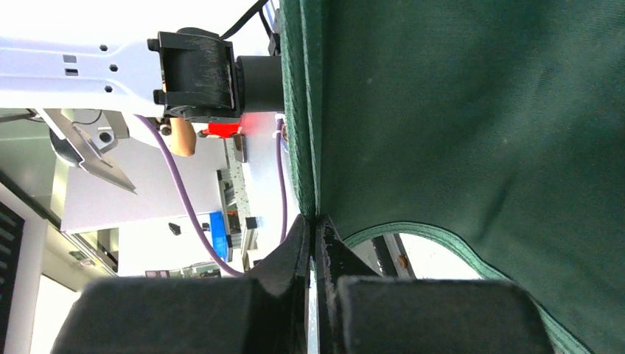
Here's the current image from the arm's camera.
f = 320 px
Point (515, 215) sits 12.6 cm from the camera.
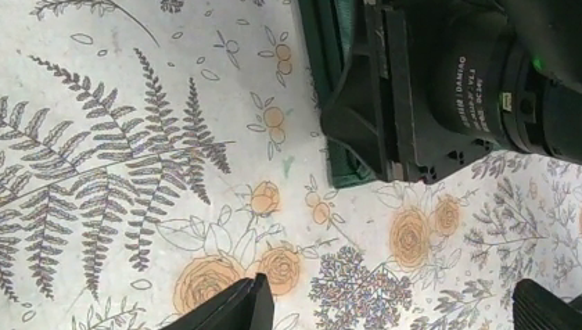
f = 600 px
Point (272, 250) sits 32.3 cm from the camera.
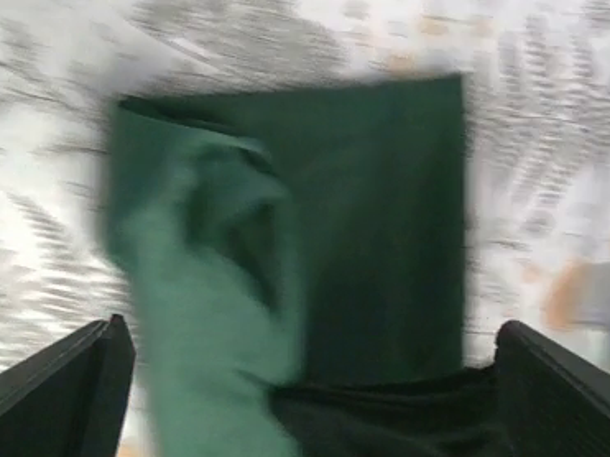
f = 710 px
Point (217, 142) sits 27.6 cm from the camera.
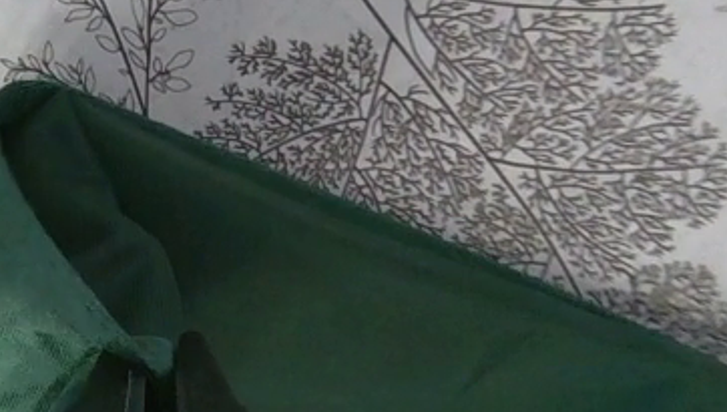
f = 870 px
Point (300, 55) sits 15.6 cm from the camera.
